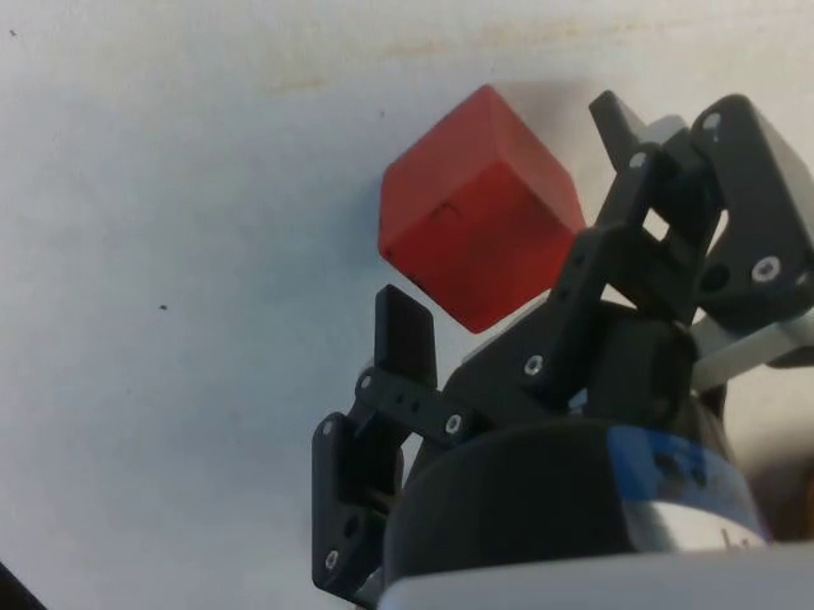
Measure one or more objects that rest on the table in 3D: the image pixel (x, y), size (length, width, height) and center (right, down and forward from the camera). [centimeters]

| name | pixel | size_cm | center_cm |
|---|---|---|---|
| red cube | [478, 214] | [4.7, 4.6, 5.3] | [2.4, -3.3, 24.9] |

